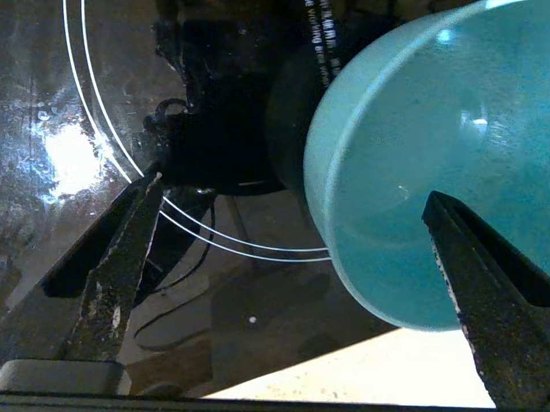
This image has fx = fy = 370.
Is point (338, 363) or is point (2, 244) the farther one from the camera?
Point (338, 363).
Tell me how far into the scene point (248, 379) sits, measured from the camera.
Roughly 0.214 m.
Could you check if point (263, 295) is closer to the camera than 0.08 m? Write 1 for yes and 0 for no.
0
From where this photo was taken, how far away is point (261, 38)?
Roughly 0.143 m.
What distance separates point (402, 105) from the camera?
Roughly 0.163 m.
